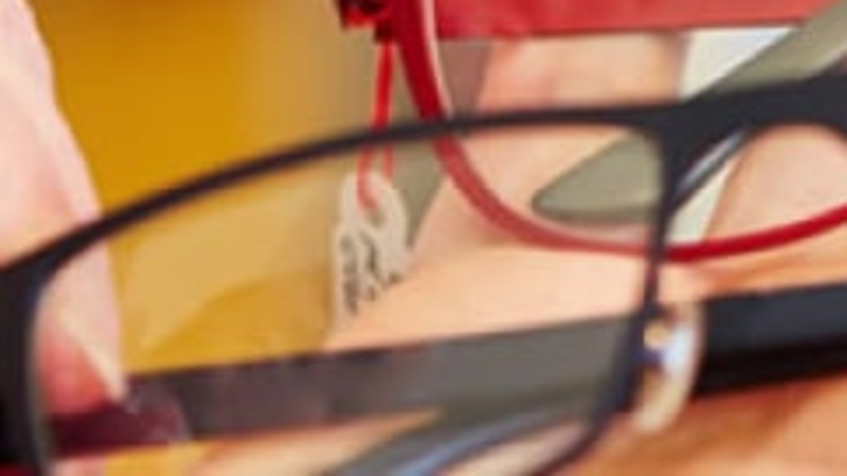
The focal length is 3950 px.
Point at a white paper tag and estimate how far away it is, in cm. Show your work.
Pixel: (369, 243)
Endpoints: (348, 320), (376, 173)
Apparent size = sqrt((376 - 348)^2 + (320 - 173)^2) = 150 px
Physical size ≈ 1.2 cm
Distance = focal length * physical size / apparent size = 3950 * 1.2 / 150 = 31.6 cm
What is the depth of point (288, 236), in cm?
32.2
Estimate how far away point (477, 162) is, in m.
0.324
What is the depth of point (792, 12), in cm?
35.9
